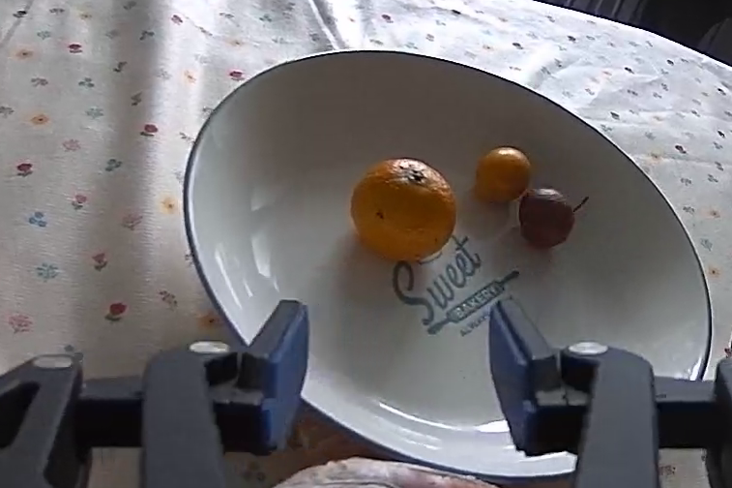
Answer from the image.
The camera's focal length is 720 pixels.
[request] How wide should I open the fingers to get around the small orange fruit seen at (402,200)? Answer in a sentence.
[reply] The real-world width of the small orange fruit seen at (402,200) is close to 4.0 centimeters.
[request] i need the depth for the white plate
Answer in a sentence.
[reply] The camera sees the white plate at a depth of 25.0 centimeters.
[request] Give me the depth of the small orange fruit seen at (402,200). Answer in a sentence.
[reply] The small orange fruit seen at (402,200) sits 27.0 centimeters from the camera.
